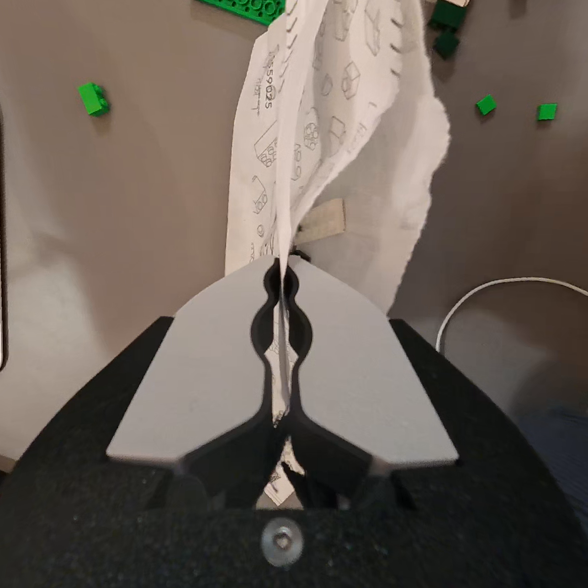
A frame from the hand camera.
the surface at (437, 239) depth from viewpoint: 23.4 centimeters
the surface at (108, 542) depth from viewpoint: 4.9 centimeters
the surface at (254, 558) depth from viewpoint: 4.9 centimeters
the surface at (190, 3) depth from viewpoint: 20.6 centimeters
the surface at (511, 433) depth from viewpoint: 7.0 centimeters
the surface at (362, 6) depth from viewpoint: 10.5 centimeters
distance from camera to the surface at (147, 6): 20.8 centimeters
